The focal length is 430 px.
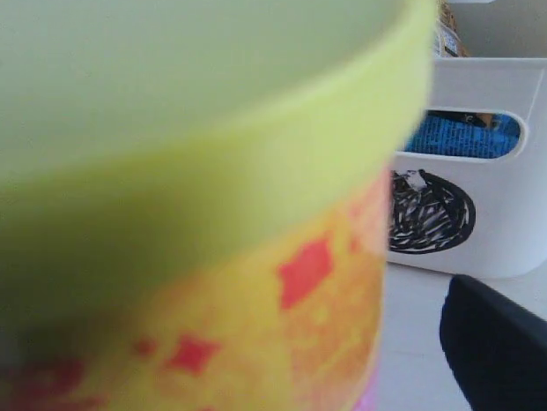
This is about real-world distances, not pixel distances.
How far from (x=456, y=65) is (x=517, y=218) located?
0.309 feet

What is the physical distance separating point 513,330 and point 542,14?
31.4 cm

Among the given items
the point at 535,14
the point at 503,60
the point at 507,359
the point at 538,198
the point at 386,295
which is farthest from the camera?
the point at 535,14

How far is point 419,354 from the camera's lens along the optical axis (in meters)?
0.109

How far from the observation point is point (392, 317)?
249 millimetres

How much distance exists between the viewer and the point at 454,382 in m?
0.093

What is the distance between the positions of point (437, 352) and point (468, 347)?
1.1cm

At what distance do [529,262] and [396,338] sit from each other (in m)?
0.088

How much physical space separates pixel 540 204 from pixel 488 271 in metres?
0.054

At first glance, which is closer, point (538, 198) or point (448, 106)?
point (448, 106)

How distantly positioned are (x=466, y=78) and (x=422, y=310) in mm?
107

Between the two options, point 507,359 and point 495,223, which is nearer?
point 507,359

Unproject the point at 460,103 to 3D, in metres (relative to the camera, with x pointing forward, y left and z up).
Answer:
(0.180, -0.077, 0.042)

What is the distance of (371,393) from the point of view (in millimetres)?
221

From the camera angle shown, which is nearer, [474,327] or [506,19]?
[474,327]

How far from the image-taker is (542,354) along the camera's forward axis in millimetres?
79

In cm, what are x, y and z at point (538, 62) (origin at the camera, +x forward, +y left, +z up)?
(15.9, -9.7, 5.3)

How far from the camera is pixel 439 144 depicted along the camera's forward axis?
0.219 meters

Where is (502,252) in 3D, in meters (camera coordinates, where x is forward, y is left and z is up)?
(0.239, -0.124, -0.025)

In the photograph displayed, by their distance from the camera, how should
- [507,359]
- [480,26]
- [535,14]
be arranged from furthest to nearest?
[480,26], [535,14], [507,359]

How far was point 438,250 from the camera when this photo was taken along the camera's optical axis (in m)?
0.250

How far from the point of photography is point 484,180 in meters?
0.207

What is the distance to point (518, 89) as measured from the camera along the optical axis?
16.9 cm
